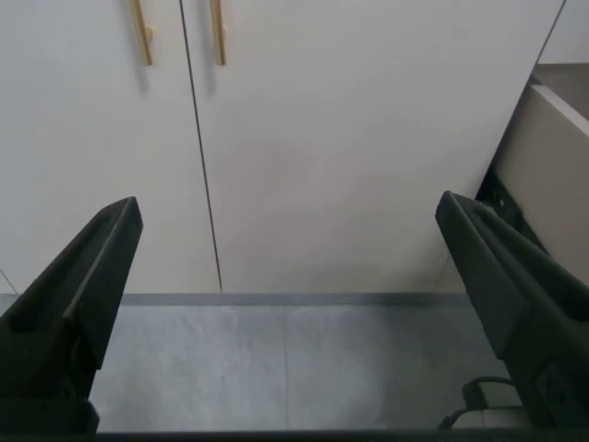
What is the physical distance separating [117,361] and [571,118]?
0.780 metres

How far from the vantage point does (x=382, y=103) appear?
50.2 cm

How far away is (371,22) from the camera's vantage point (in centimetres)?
43.5

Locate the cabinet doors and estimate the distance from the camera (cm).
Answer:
(275, 135), 51.8 cm

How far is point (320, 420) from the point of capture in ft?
2.197

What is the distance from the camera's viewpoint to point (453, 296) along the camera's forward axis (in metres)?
0.863

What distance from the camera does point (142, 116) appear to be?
0.481 meters

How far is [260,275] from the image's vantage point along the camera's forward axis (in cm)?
70.4

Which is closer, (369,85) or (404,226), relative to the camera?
(369,85)

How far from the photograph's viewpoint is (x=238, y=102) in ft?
1.579

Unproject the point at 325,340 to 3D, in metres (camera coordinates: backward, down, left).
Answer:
(-0.782, 0.232, -0.058)

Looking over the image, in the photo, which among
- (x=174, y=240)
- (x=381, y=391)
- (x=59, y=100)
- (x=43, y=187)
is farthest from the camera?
(x=381, y=391)

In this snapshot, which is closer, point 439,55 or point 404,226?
point 439,55

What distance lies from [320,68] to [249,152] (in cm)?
14.0

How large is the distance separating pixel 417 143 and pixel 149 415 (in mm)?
605

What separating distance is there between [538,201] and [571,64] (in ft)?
0.546

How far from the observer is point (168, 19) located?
41.1cm

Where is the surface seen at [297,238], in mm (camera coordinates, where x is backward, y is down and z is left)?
(-648, 28, -3)
